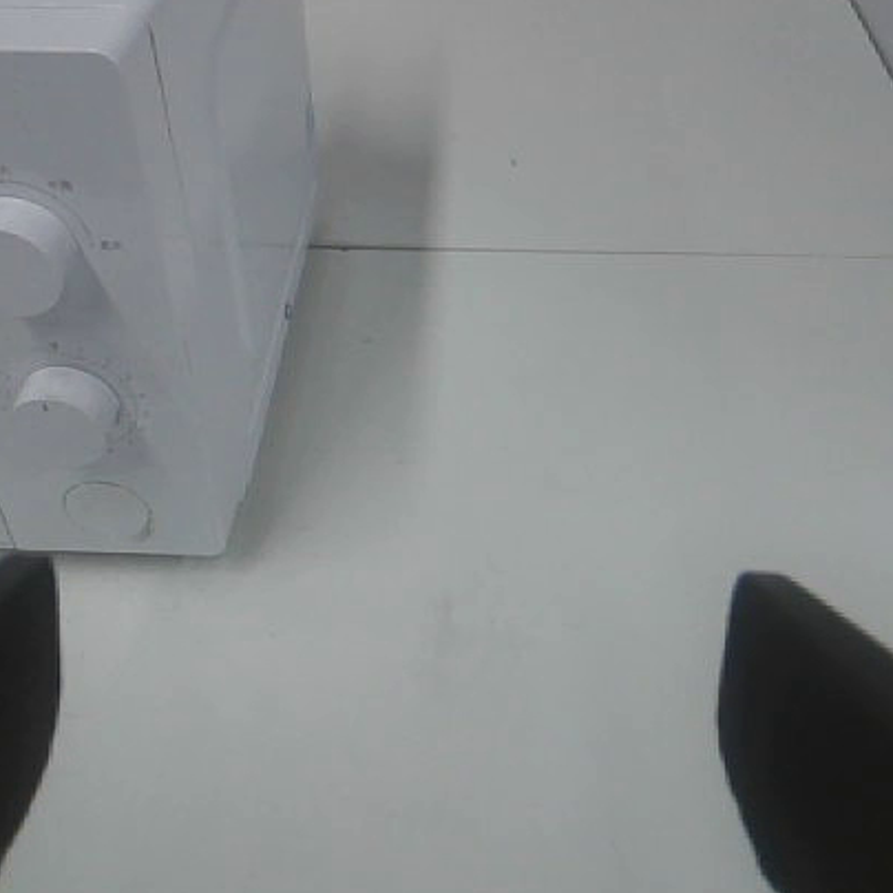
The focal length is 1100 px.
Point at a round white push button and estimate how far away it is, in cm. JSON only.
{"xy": [104, 513], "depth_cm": 45.7}
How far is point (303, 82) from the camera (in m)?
0.615
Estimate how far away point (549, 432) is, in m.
0.537
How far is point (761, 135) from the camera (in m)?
0.721
